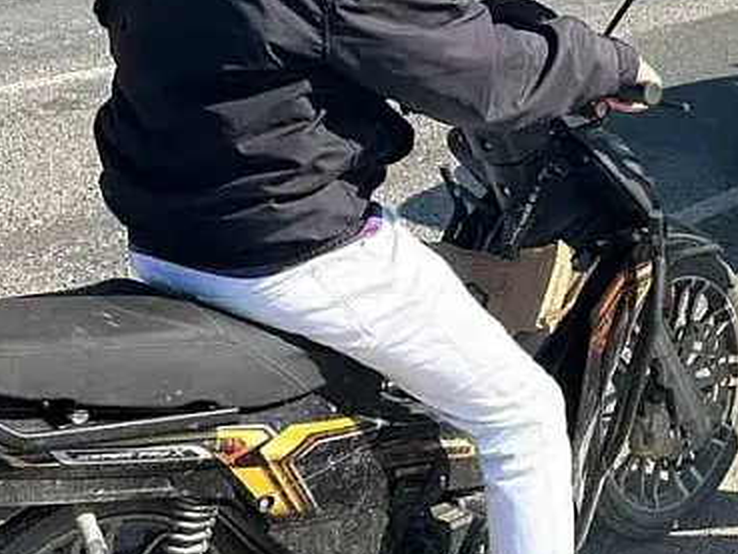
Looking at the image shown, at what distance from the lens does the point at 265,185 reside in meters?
2.47

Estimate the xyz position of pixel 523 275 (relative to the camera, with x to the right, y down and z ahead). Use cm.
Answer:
(28, 0, 309)

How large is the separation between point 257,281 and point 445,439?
52 cm

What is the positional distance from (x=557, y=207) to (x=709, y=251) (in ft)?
1.86

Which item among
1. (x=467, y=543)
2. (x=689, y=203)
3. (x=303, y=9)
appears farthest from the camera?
(x=689, y=203)

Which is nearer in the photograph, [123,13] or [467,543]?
[123,13]

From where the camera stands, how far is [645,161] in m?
6.68

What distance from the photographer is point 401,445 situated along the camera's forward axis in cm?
284

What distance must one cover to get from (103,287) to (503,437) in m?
0.72

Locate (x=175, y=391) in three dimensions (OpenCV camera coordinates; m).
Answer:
(-0.27, 0.16, 2.49)

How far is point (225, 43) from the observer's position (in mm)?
2356

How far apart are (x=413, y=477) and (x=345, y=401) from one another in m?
0.23

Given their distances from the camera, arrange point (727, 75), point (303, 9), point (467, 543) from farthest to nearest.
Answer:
point (727, 75), point (467, 543), point (303, 9)

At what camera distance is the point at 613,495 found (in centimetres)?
356

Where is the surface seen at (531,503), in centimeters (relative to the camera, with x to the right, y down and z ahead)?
(26, 37, 275)

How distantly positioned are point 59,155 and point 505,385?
4795 millimetres

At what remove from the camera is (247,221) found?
2.50 m

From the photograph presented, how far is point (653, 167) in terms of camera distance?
21.8 ft

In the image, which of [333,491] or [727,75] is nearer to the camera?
[333,491]

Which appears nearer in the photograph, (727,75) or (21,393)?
(21,393)

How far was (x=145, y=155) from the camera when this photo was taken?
2542 mm

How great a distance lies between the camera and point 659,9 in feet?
34.6

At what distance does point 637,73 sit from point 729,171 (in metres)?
3.90
